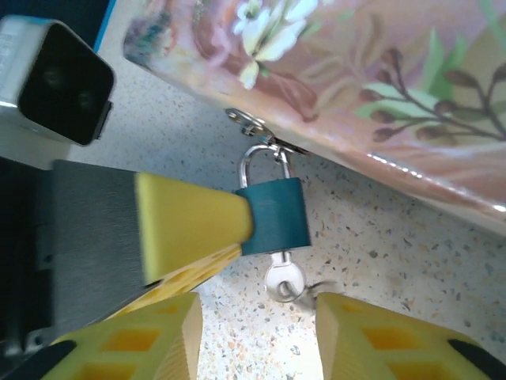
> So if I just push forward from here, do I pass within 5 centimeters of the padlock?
yes
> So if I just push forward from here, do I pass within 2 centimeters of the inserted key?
yes
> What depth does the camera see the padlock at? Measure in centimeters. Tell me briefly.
10.5 centimeters or so.
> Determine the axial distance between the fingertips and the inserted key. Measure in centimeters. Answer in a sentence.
That'd be 1.4 centimeters.
